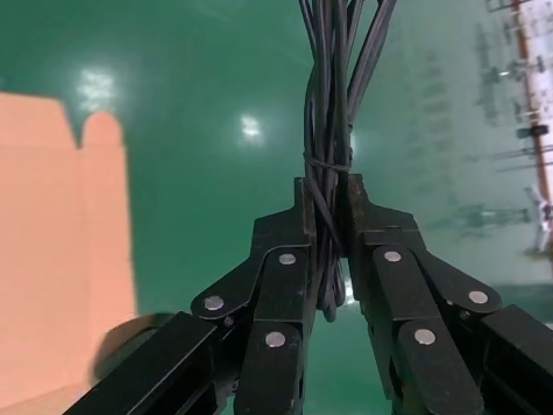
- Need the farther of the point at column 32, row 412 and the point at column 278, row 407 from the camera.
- the point at column 32, row 412
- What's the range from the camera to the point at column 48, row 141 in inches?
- 19.7 inches
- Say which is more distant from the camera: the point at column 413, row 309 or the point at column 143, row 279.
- the point at column 143, row 279
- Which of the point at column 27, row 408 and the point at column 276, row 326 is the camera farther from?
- the point at column 27, row 408
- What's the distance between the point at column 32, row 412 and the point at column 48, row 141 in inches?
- 9.8 inches
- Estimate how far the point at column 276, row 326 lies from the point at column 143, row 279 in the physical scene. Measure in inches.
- 20.2 inches
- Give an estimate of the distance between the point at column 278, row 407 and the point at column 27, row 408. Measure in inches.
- 18.5 inches
